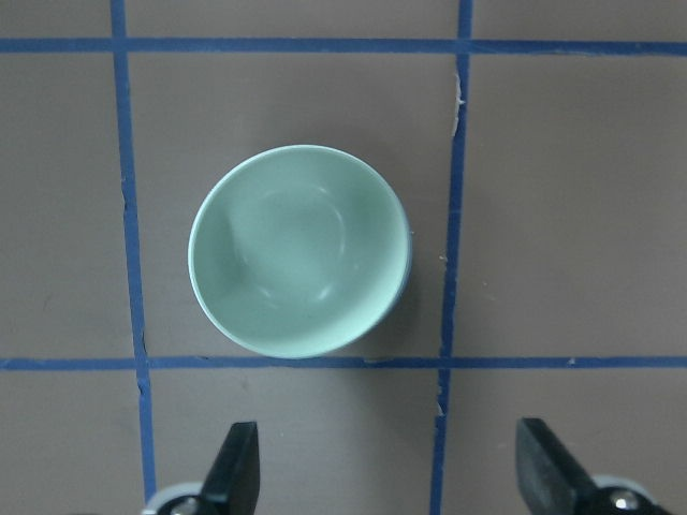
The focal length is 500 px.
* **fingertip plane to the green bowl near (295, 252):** 21 cm
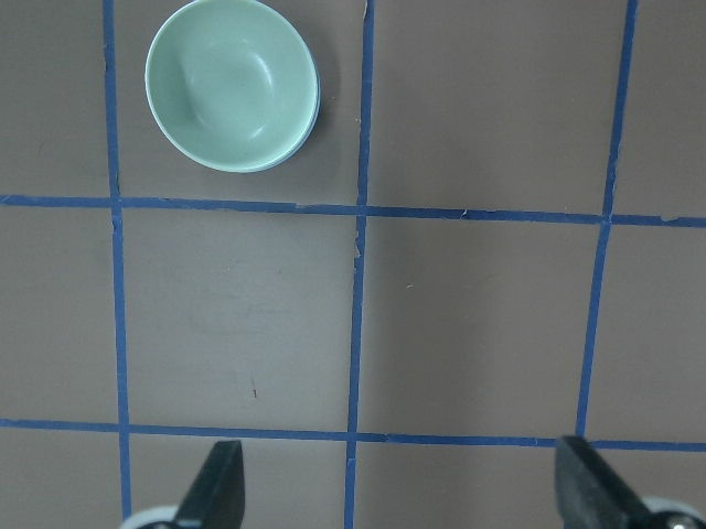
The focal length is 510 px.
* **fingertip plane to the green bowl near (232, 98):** 33 cm
